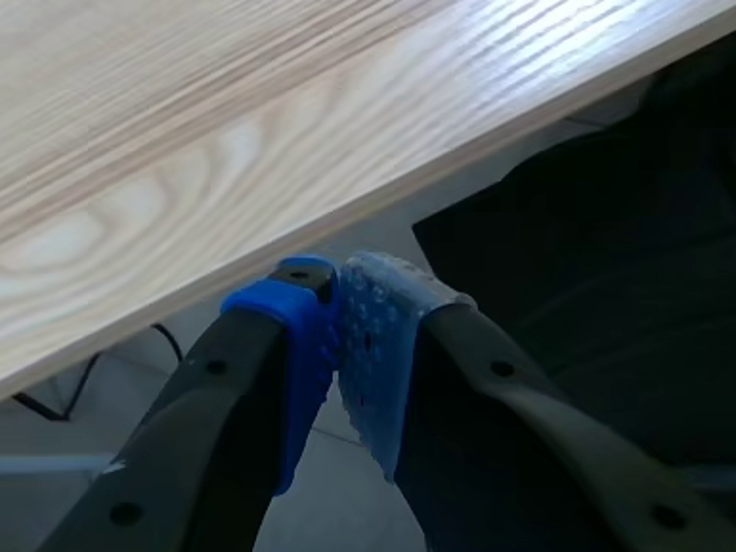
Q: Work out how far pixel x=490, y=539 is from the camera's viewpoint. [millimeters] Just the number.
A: 87
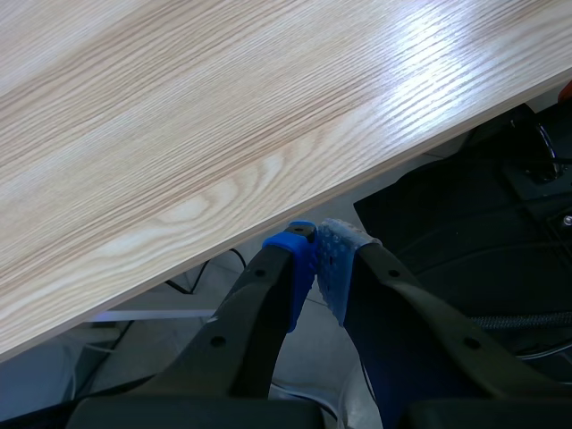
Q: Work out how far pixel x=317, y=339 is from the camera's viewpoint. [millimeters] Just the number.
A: 841
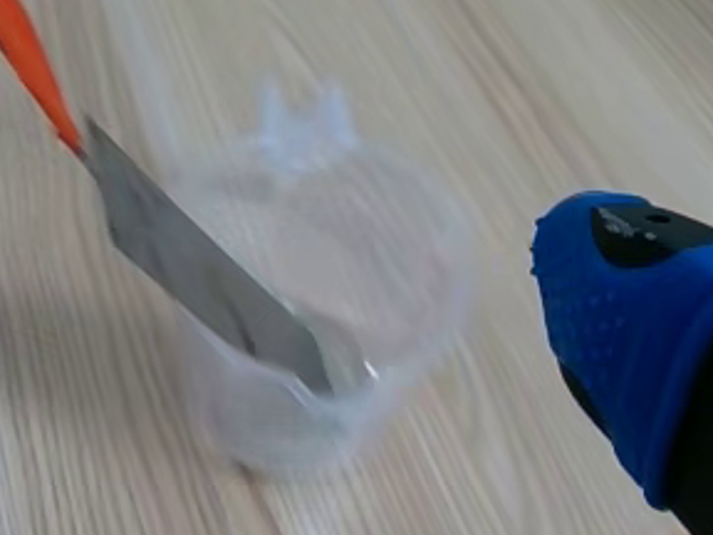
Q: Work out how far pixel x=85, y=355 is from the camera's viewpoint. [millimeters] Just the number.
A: 349
